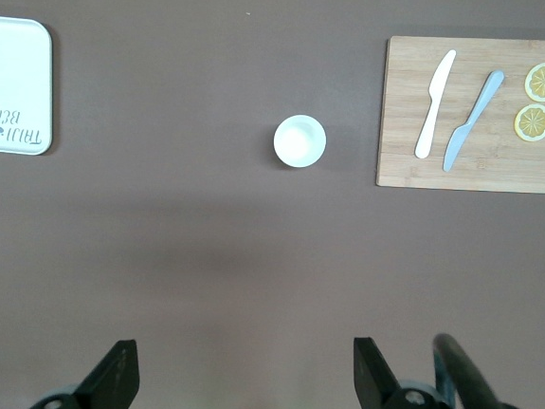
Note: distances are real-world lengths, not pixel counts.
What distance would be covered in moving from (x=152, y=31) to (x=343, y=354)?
65.7 centimetres

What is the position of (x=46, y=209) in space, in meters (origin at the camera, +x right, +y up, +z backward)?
(-0.408, -0.009, -0.654)

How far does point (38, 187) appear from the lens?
64.9cm

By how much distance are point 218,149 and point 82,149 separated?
0.239 meters

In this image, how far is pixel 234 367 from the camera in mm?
686

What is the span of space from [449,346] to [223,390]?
0.665 meters

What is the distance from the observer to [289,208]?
64.0 cm

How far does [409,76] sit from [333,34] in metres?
0.141

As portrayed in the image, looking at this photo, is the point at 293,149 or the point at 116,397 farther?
the point at 293,149

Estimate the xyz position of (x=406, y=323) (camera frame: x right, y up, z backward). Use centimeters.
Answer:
(24.3, -21.6, -66.3)

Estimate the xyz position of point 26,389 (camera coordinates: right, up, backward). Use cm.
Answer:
(-48.7, -36.6, -70.8)

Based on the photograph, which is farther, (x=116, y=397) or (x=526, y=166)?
(x=526, y=166)

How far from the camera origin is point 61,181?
646 millimetres

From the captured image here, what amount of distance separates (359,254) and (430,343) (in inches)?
8.46

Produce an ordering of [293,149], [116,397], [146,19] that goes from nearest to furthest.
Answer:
[116,397]
[293,149]
[146,19]

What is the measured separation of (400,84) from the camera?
0.592m

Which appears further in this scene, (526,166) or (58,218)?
(58,218)

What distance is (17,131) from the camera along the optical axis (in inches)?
24.82

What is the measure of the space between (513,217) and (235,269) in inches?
19.34

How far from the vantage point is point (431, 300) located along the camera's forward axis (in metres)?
0.655

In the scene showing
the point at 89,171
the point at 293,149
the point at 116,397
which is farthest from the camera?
the point at 89,171

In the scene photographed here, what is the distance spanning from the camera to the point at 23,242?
664 millimetres

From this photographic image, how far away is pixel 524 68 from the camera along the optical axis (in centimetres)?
58.3
